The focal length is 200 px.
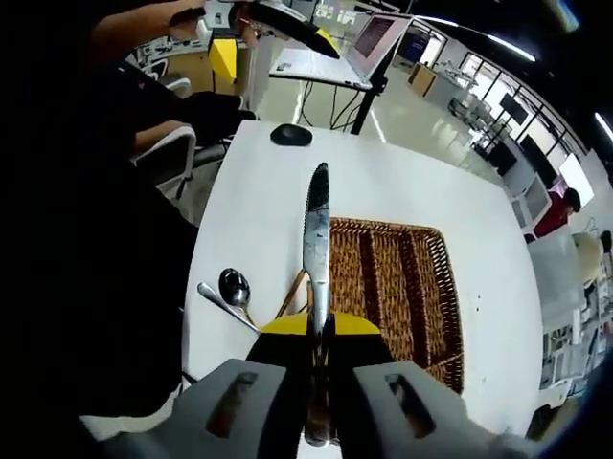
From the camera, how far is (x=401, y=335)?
0.932ft

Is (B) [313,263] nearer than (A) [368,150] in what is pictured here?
Yes

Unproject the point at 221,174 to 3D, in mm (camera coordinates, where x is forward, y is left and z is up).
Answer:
(381, 199, 102)

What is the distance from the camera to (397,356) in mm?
262

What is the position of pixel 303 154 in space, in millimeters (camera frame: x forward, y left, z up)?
(459, 33, 163)

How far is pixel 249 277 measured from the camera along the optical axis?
293 millimetres

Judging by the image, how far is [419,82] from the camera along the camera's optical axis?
11.551ft

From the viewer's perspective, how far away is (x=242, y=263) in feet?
0.992

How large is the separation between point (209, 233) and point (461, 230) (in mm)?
594

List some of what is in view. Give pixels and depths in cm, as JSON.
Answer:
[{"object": "white table", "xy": [250, 210], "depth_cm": 35.4}, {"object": "wicker tray", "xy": [421, 288], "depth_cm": 29.2}, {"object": "steel knife", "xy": [316, 240], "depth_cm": 12.1}]

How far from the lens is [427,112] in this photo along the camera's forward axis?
3.162 m

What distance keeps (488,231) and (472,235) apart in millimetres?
123

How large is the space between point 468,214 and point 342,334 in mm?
619

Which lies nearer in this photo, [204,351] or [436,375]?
[204,351]

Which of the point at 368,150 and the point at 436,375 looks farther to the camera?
the point at 368,150

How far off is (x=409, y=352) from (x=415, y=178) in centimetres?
43.8

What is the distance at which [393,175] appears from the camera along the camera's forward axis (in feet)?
1.618

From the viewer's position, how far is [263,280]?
296mm
